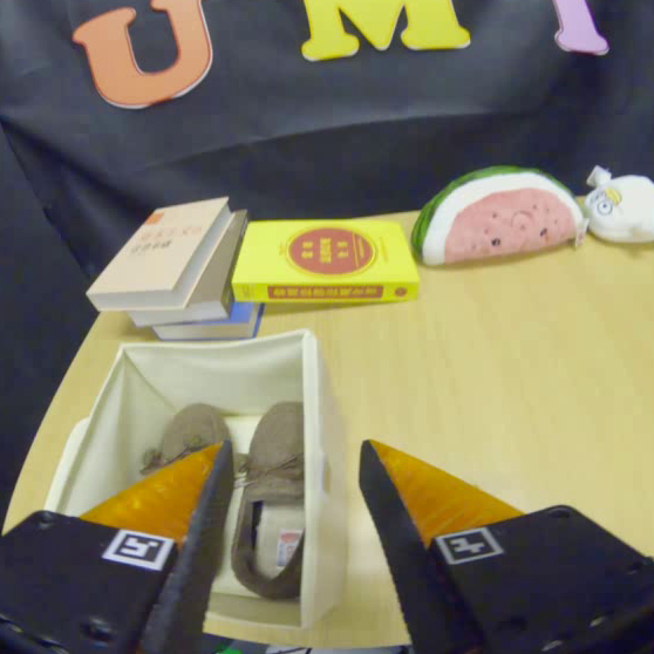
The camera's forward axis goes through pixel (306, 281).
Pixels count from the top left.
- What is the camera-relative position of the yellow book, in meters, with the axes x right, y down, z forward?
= (0.028, -0.032, 0.547)
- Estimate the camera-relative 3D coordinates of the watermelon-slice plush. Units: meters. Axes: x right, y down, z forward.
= (0.286, -0.110, 0.507)
